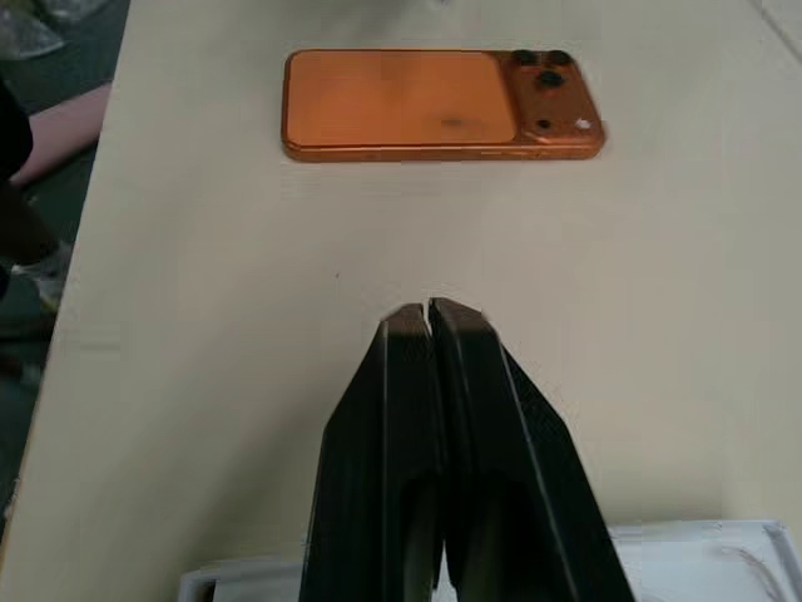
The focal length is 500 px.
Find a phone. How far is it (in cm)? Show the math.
Pixel: (426, 107)
Endpoints: (282, 105), (594, 105)
Size in pixels = 594 - 282 = 312 px
Real size ≈ 15.4 cm
Depth = focal length · real size / size in pixels = 500 · 15.4 / 312 = 24.7 cm
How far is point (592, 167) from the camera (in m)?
0.243
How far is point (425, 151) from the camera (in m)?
0.228
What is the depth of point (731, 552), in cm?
15.2
